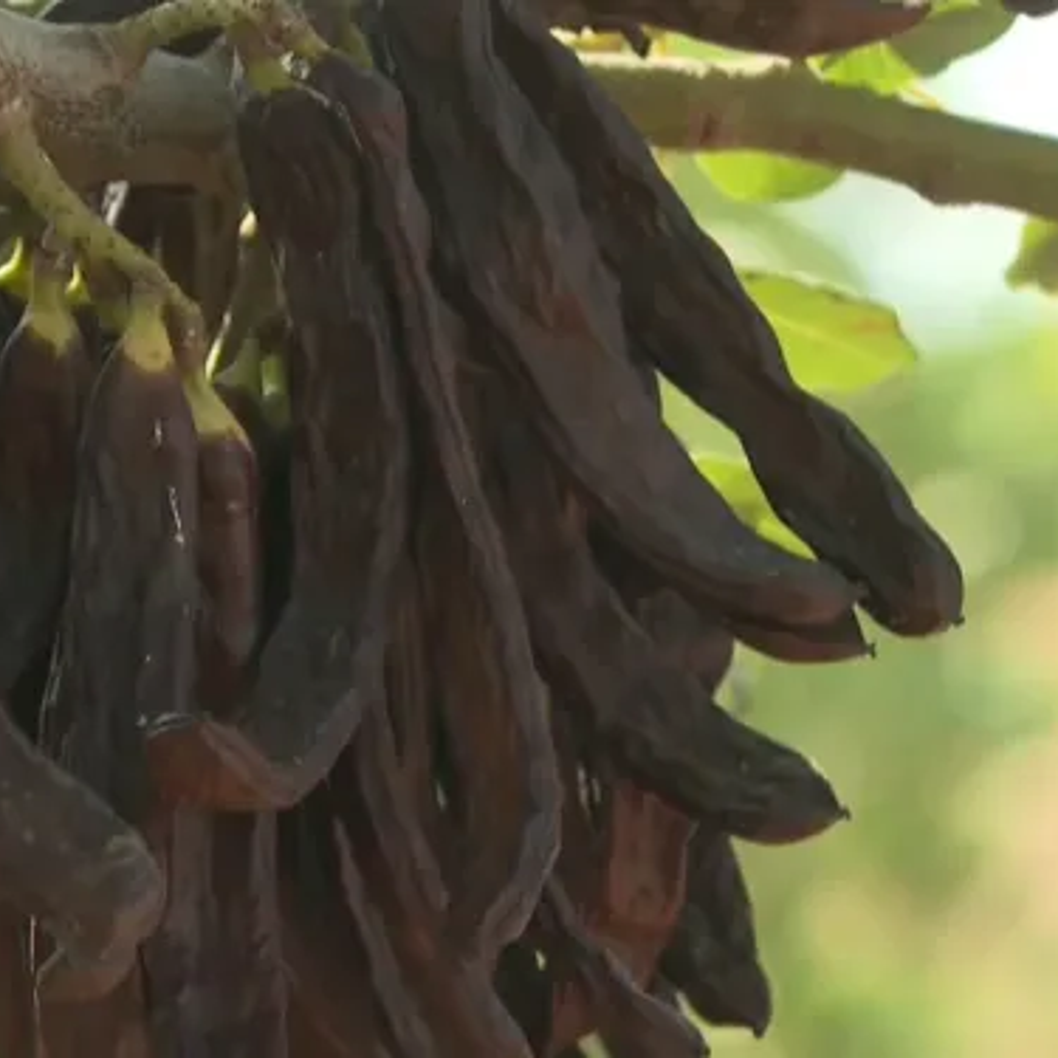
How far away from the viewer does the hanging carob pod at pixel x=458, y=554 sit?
53.1 cm.
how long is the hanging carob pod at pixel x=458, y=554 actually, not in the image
13.5 cm.
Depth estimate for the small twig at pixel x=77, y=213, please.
52.5 cm.
